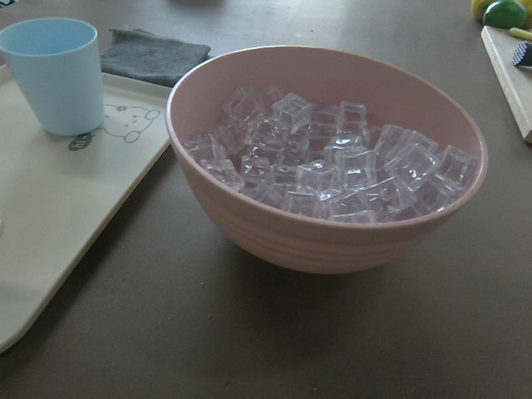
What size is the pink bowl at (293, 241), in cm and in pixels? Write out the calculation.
Physical size ≈ 16.4 cm
Edge pixels: (170, 139), (481, 184)
Size in the image = √((481 - 170)² + (184 - 139)²) = 314 px
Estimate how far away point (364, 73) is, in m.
0.303
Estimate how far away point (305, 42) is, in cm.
60.8
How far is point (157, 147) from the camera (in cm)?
36.8
